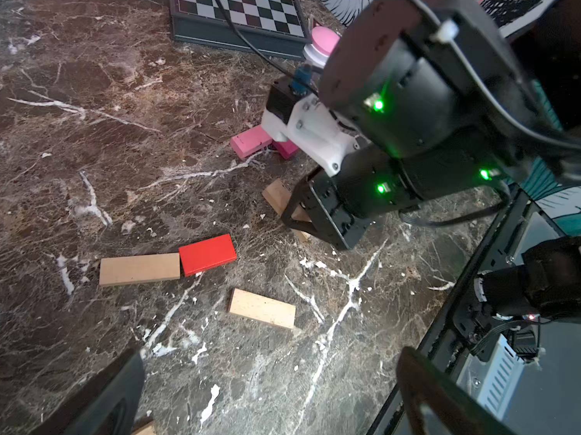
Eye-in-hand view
forward reach from the jaw tips to the long plain tan plank: 15.3 cm.
gripper lateral delta to the short red block: Left 6.7 cm.
fingertip plane to the short red block: 18.2 cm.
